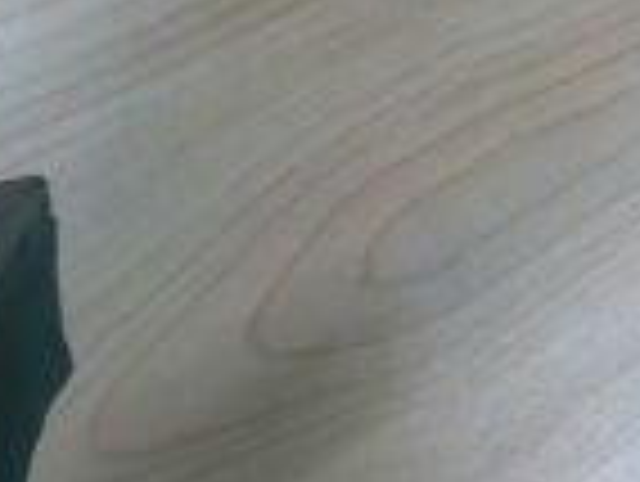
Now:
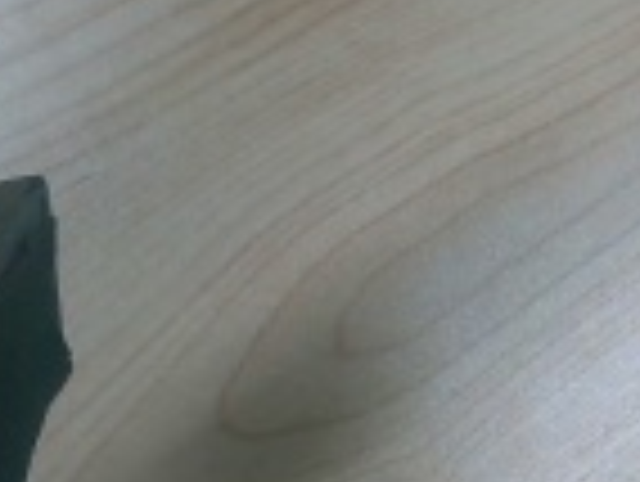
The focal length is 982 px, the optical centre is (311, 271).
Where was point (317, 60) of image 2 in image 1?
[356, 8]
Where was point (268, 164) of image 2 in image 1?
[306, 102]
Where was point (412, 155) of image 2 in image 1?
[442, 100]
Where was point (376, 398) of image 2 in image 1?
[401, 326]
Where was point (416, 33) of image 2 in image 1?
out of view
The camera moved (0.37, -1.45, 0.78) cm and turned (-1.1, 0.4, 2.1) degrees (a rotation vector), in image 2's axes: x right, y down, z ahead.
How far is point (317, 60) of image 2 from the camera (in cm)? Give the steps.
Same point in image 1: (356, 8)
Lens distortion: small
Corrected for the turn = (356, 8) rotated by (1.1, -0.4, -2.1) degrees = (339, -14)
Parallax in y = -14 - 60 = -74 px
Pixels from centre = -14 - 271 = -285 px
Depth = (focal length * move down - pixels from centre * move ahead) / parallax = (982 * (-1.45) - (-285) * 0.78) / (-74) = (-1423.9 - (-222.3)) / (-74) = -1201.6 / (-74) = 16.2 cm
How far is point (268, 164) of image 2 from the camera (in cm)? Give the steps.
Same point in image 1: (306, 102)
Lens distortion: small
Corrected for the turn = (306, 102) rotated by (1.1, -0.4, -2.1) degrees = (293, 83)
Parallax in y = 83 - 164 = -81 px
Pixels from centre = 83 - 271 = -188 px
Depth = (focal length * move down - pixels from centre * move ahead) / parallax = (982 * (-1.45) - (-188) * 0.78) / (-81) = (-1423.9 - (-146.64)) / (-81) = -1277.26 / (-81) = 15.8 cm
